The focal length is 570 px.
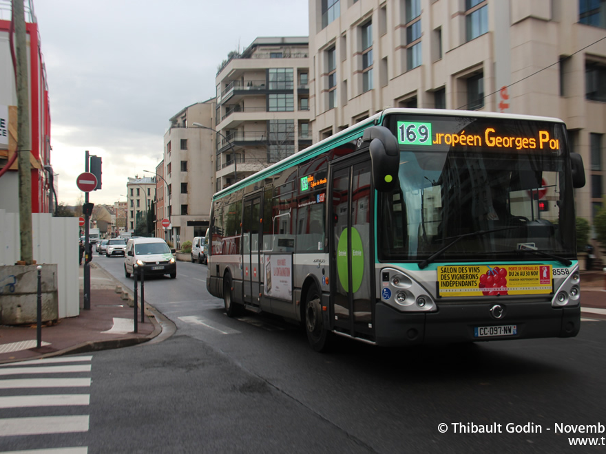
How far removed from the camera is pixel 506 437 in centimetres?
422

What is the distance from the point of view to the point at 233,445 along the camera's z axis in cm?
429

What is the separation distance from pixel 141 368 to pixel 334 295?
263 cm

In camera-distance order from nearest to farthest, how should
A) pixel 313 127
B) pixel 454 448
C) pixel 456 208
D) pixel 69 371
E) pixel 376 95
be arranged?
pixel 454 448 < pixel 456 208 < pixel 69 371 < pixel 376 95 < pixel 313 127

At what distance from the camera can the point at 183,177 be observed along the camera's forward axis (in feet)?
250

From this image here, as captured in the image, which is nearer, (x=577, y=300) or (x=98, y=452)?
(x=98, y=452)

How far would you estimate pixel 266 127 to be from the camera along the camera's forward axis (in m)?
62.3

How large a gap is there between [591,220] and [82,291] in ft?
59.0

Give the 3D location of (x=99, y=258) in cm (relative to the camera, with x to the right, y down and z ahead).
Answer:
(-1890, 297, 5337)

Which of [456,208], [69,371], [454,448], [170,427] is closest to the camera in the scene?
[454,448]

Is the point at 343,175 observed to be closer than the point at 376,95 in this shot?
Yes

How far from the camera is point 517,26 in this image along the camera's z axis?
20990 millimetres

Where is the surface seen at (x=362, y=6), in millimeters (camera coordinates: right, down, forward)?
(3418, -12657, 32548)

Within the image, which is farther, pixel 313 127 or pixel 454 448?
pixel 313 127

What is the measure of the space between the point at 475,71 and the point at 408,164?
1943 centimetres

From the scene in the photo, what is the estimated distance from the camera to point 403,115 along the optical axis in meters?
6.14

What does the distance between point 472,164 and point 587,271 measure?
550 inches

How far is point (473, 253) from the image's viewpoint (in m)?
6.01

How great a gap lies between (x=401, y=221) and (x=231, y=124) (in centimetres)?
5911

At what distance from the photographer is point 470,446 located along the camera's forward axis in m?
4.08

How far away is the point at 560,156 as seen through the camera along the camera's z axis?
6.57 m

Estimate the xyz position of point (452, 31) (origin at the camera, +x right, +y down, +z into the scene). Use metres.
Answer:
(6.50, -8.54, 24.64)

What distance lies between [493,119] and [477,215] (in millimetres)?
1190
